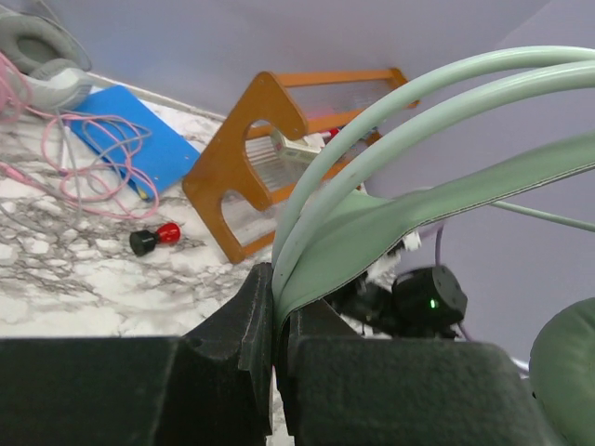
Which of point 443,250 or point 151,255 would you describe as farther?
point 443,250

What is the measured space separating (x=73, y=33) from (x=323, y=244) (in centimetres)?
74.1

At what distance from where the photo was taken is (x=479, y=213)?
88.8 cm

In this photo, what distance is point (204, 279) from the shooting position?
0.642 metres

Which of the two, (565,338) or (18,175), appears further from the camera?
(18,175)

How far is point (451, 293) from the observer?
43.0cm

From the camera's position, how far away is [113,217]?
593mm

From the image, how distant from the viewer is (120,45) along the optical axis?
0.664 metres

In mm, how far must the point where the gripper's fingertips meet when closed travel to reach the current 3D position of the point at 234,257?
548

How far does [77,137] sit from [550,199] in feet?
3.064

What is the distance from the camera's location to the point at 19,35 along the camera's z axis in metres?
0.576

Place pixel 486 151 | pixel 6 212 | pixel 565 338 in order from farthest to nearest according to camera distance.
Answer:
pixel 486 151 > pixel 6 212 > pixel 565 338

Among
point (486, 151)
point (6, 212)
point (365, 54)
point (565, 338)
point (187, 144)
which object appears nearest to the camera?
point (565, 338)

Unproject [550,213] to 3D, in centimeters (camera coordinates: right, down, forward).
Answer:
(53.4, -3.0, 77.0)

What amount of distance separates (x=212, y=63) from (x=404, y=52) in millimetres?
434

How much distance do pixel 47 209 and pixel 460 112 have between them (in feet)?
2.014

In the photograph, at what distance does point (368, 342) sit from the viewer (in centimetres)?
3.3

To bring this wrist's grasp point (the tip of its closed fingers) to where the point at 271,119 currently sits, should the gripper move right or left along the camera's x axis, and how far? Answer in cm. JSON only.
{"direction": "left", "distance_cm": 3.6}

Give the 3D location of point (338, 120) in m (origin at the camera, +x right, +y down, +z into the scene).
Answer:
(0.062, -0.173, 0.587)

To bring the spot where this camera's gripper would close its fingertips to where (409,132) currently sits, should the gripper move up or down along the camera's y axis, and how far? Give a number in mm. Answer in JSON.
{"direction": "up", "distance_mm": 42}

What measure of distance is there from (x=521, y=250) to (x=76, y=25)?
982mm

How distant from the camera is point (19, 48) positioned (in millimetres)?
588

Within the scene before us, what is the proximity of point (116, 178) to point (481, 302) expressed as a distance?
829 mm

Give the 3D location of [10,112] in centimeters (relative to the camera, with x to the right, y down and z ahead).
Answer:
(-45.9, -18.2, 57.0)

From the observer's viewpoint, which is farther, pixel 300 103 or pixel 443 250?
pixel 443 250

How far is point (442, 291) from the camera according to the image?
0.418m

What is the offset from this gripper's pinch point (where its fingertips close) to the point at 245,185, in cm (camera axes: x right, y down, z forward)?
(-8.3, -8.8, 45.1)
